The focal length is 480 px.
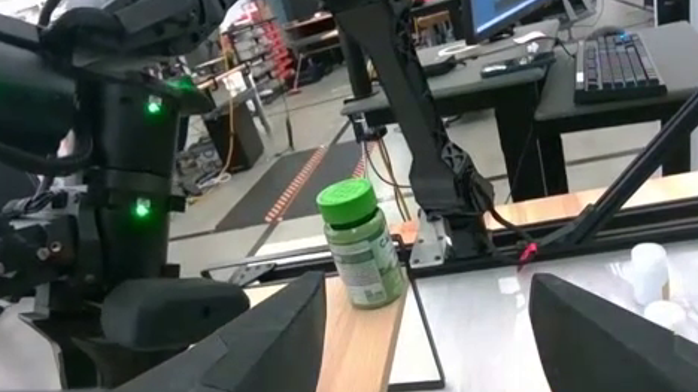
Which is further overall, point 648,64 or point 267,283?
point 648,64

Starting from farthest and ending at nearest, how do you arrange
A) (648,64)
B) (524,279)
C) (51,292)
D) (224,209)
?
(224,209), (648,64), (524,279), (51,292)

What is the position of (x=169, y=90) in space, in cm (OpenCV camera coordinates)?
(-10.4, -6.1, 29.0)

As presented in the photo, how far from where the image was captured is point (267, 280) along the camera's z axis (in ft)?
2.52

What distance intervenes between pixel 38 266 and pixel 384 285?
0.736 ft

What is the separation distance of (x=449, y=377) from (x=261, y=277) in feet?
1.23

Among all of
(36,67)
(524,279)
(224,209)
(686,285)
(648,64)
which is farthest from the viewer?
(224,209)

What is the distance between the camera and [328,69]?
19.395 ft

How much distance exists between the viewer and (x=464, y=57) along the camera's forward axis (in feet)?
3.85

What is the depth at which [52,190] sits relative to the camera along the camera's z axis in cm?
27.9

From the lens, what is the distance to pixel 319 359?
10.0cm

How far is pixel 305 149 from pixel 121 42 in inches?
165.61

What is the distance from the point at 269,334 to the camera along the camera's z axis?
7.5cm

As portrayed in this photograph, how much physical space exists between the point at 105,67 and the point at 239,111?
169.12 inches

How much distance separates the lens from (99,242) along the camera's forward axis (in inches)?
10.43

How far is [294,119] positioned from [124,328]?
5192mm

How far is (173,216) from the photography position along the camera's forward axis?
3.92 m

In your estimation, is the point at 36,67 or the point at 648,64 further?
the point at 648,64

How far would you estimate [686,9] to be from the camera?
176.6 centimetres

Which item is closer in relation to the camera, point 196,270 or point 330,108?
point 196,270

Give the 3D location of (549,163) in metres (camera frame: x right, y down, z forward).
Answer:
(0.456, -0.075, 1.065)

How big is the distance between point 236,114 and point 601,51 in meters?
3.67

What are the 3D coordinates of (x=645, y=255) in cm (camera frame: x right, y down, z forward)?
(30.0, 6.0, 46.3)
